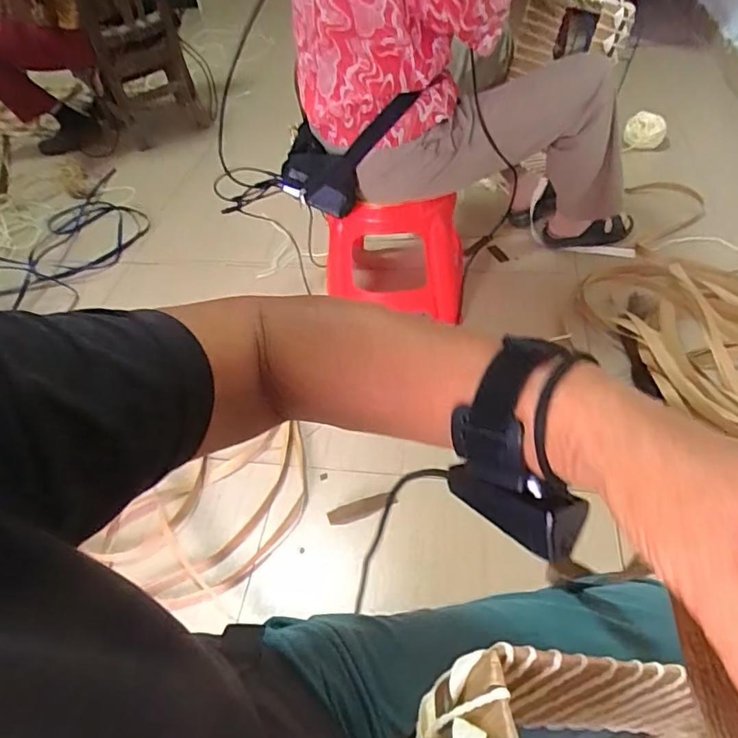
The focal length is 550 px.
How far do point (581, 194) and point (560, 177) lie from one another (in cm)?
7.9

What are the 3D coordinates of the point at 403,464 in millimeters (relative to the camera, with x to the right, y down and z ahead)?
(64, 174, 1005)

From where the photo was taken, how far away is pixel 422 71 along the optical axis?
896 millimetres

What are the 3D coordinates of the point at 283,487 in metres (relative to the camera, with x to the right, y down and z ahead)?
(-0.158, 0.218, 1.011)

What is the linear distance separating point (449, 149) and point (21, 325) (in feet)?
2.758

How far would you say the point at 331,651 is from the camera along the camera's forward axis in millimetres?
422

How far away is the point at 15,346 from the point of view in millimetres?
223

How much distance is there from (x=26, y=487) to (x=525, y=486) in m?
0.216

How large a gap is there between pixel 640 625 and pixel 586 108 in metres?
0.901

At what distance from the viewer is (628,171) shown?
1650 mm

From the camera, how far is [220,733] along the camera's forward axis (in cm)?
24.7

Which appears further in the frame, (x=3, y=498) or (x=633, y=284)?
(x=633, y=284)

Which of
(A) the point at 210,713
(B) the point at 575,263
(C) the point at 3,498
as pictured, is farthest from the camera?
(B) the point at 575,263

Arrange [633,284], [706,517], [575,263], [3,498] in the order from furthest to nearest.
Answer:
[575,263]
[633,284]
[3,498]
[706,517]

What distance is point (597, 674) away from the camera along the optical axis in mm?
339

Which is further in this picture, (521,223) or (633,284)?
(521,223)

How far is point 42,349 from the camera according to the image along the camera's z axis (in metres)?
0.231

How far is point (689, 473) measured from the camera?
185 millimetres

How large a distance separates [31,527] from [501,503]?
209 mm

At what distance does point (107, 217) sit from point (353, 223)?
40.32 inches

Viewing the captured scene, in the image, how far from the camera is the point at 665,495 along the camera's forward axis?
0.185 m

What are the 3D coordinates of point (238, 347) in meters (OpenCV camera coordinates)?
(-0.070, -0.011, 0.295)
